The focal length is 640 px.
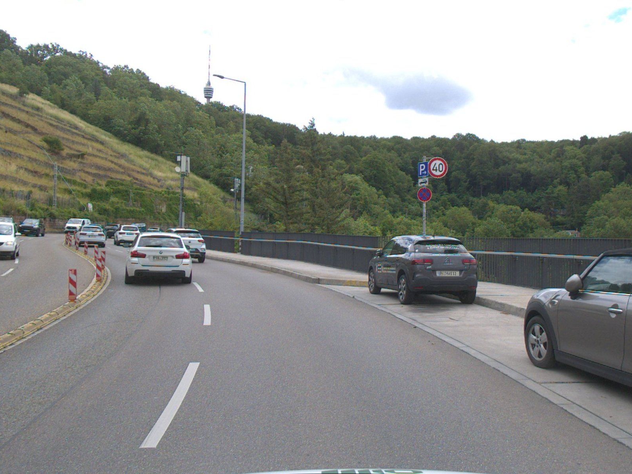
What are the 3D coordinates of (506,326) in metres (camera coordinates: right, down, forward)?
(3.21, 1.45, 10.66)

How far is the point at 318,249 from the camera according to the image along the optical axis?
28467mm

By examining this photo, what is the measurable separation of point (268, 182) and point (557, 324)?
4539cm

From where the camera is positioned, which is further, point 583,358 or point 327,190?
point 327,190

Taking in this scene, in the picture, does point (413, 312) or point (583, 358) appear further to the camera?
point (413, 312)

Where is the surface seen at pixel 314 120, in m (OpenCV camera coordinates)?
(-0.13, -8.31, 47.65)

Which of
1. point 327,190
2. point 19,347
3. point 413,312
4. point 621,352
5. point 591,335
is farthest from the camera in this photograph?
point 327,190

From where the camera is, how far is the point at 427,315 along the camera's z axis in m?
12.3

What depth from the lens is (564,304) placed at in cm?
700

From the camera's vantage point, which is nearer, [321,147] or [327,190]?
[327,190]

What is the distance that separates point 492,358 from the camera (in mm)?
7846

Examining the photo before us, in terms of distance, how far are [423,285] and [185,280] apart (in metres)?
7.75

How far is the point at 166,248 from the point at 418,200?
730 centimetres

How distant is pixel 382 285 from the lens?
16.5 metres

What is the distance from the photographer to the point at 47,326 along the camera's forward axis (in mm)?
10498

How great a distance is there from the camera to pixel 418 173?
18747 millimetres

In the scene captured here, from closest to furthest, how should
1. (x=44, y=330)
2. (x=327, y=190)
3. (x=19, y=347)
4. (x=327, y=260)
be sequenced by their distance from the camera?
(x=19, y=347), (x=44, y=330), (x=327, y=260), (x=327, y=190)

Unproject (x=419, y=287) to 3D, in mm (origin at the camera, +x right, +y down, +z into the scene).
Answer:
(2224, 1041, 13640)

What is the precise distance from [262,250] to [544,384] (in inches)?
1161

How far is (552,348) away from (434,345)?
1.85 m

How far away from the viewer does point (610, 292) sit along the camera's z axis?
20.6 ft

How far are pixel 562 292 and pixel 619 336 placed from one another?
3.97ft

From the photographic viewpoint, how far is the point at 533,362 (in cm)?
764
